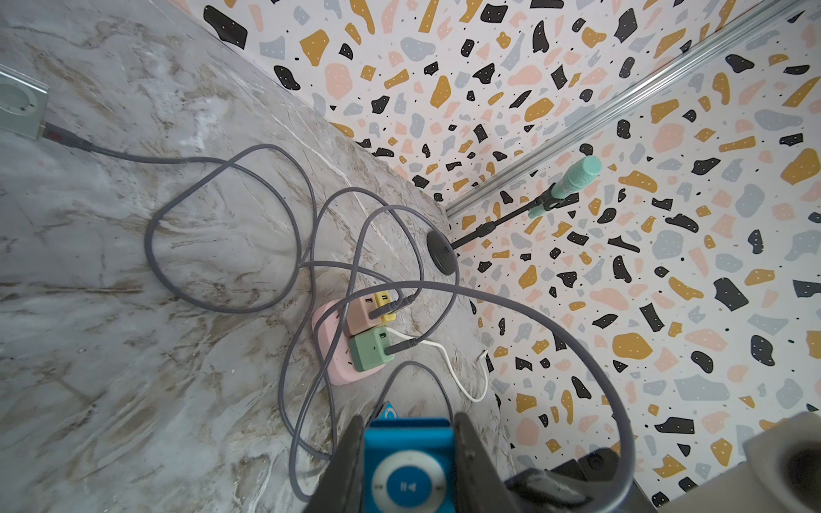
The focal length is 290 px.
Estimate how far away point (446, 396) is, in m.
0.524
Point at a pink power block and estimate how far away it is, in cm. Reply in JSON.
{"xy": [343, 372], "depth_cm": 33.4}
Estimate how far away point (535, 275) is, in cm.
73.6
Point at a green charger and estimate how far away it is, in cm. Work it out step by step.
Pixel: (369, 344)
Endpoints: (352, 356), (390, 341)
Size in pixels = √((390 − 352)² + (356 − 341)²) = 41 px
Physical size ≈ 4.9 cm
Distance from the camera = focal length × physical size / size in pixels = 290 × 4.9 / 41 = 34.7 cm
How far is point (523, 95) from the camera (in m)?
0.639
